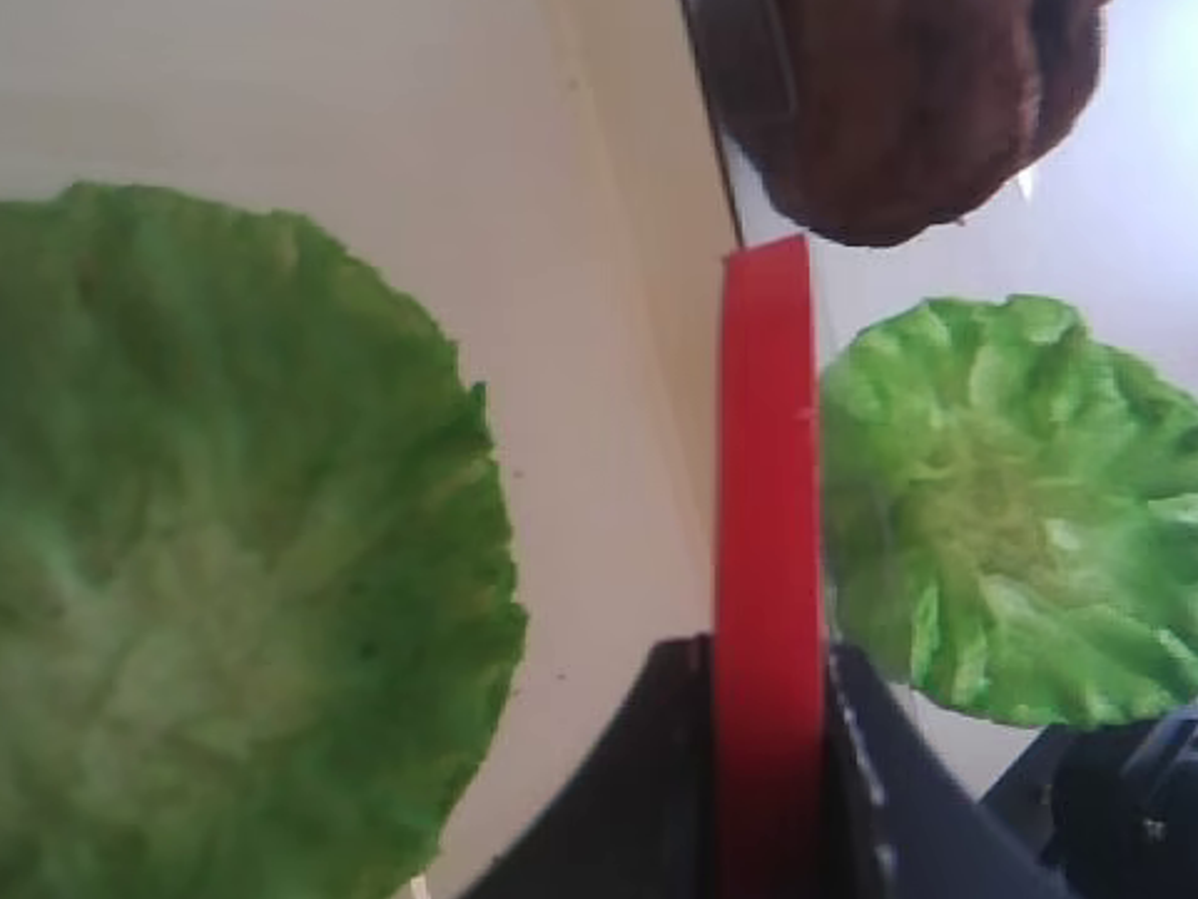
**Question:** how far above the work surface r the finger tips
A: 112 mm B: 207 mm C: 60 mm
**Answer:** A

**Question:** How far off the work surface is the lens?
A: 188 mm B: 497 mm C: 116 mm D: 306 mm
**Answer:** A

